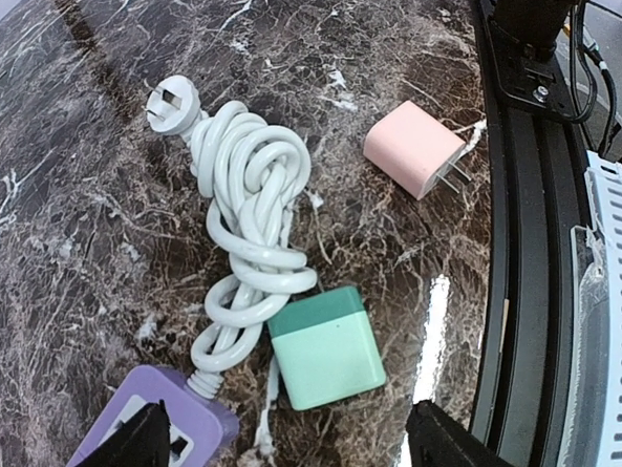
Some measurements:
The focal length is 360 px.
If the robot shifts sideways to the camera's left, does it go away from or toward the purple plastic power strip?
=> toward
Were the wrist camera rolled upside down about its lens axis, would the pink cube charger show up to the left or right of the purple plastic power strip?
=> left
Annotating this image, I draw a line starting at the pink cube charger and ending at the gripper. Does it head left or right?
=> left
